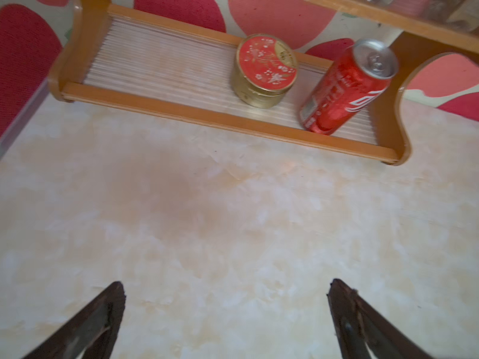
the red can located at column 344, row 90 lateral displacement from the fingertips (mm; count right as positive)	142
the round red-lidded tin located at column 265, row 71 lateral displacement from the fingertips (mm; count right as positive)	60
the round red-lidded tin located at column 265, row 71 depth along approach from the fingertips (mm)	264
the red can located at column 344, row 90 depth estimate (mm)	235
